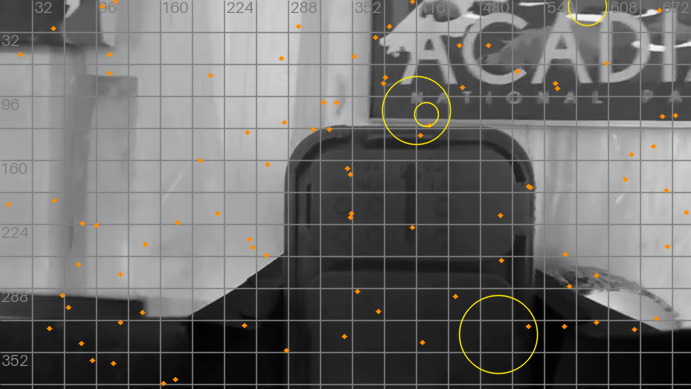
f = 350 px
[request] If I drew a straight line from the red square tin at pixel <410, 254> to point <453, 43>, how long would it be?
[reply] 0.107 m
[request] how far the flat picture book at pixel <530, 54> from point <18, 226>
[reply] 0.236 m
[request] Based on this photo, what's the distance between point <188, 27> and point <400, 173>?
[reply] 0.136 m
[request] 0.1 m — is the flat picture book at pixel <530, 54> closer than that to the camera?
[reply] no
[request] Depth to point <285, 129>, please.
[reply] 0.151 m
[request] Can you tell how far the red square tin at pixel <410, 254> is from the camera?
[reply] 0.068 m
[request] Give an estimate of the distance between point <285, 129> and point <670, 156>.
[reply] 0.157 m
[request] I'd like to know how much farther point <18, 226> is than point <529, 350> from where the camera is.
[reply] 0.097 m
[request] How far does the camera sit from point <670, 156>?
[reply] 0.139 m
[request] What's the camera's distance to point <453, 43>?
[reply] 0.140 m
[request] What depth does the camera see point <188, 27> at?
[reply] 0.153 m
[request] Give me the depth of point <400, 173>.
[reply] 0.069 m
